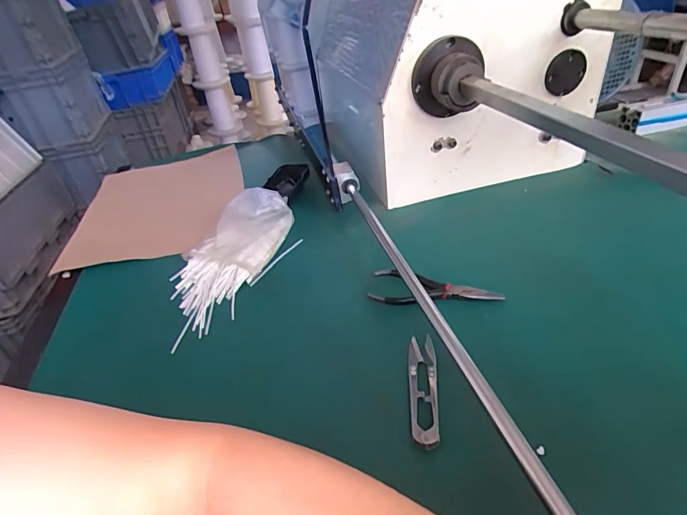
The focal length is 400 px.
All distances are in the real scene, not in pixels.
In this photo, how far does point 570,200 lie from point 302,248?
0.37m

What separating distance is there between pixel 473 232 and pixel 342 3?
455mm

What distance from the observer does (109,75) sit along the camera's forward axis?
1794 millimetres

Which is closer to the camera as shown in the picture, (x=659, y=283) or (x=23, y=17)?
(x=659, y=283)

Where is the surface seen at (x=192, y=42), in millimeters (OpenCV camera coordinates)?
(-846, -1203, 2259)

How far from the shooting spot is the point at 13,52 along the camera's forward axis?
1.35m

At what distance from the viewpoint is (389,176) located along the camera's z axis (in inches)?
21.61

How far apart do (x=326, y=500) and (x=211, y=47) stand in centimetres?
250.5

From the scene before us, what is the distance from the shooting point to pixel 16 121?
1484 mm

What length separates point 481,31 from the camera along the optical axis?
0.47 metres

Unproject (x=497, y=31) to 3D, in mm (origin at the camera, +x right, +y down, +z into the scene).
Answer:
(181, -265, 474)

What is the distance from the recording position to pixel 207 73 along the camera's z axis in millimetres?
2316

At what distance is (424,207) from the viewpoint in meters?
0.56

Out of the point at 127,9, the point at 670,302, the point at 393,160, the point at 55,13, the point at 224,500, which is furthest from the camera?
the point at 127,9

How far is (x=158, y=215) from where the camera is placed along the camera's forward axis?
73.1cm

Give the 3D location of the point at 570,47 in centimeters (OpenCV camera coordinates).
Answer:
(28.2, -26.2, 50.3)

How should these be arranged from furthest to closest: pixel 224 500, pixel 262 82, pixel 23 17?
pixel 262 82, pixel 23 17, pixel 224 500

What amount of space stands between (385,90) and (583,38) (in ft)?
0.86

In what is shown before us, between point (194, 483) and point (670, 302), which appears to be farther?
point (670, 302)

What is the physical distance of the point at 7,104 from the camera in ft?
4.71

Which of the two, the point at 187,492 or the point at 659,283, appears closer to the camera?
the point at 187,492

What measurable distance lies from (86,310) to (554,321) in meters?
0.57

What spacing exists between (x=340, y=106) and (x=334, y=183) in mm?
398
